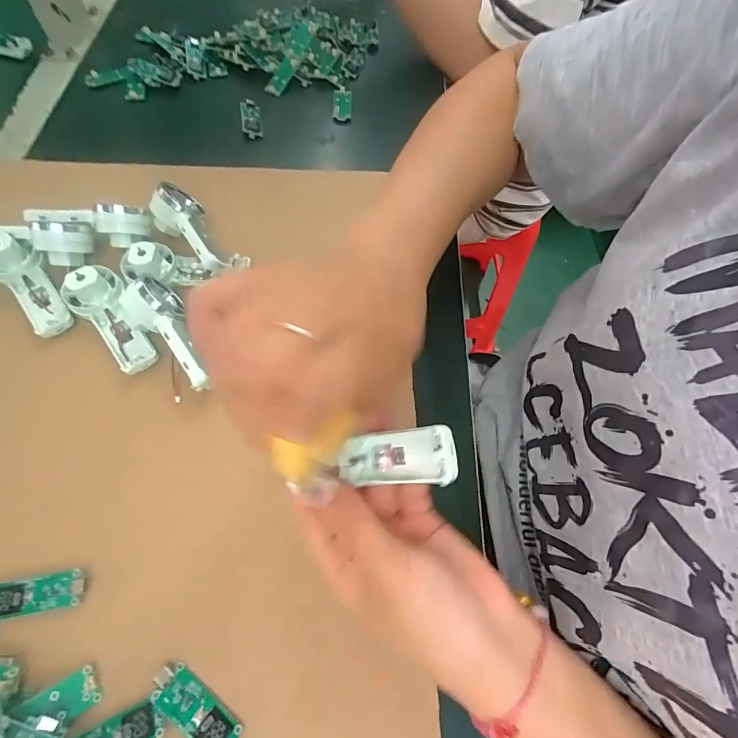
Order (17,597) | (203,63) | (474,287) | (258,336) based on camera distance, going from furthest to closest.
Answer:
(474,287) → (203,63) → (17,597) → (258,336)

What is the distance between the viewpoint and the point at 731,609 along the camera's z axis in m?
0.144

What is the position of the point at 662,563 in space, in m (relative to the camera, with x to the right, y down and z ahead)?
(0.122, 0.081, 0.167)

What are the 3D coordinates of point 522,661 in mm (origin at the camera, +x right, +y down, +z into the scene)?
(66, 125, 171)

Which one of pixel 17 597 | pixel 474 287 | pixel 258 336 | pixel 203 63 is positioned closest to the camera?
pixel 258 336

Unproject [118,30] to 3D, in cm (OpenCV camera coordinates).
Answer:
(-28.4, -38.4, 45.5)

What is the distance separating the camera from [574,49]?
0.236 m

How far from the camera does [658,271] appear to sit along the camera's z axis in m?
0.185

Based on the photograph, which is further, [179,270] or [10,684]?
[179,270]

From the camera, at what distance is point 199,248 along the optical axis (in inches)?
11.64

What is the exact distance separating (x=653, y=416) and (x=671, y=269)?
0.219 ft

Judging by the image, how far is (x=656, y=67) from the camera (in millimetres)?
199

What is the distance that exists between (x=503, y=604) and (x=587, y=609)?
0.148 ft

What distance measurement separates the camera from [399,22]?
44.3cm

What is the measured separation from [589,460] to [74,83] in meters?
0.576

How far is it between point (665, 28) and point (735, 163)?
0.082 m

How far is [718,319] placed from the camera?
159mm

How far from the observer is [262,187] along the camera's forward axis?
37.2cm

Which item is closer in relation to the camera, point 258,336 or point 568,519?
point 258,336

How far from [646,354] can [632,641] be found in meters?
0.124

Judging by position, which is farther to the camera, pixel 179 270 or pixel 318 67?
pixel 318 67

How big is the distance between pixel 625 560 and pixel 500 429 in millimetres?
151

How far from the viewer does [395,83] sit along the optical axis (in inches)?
19.75
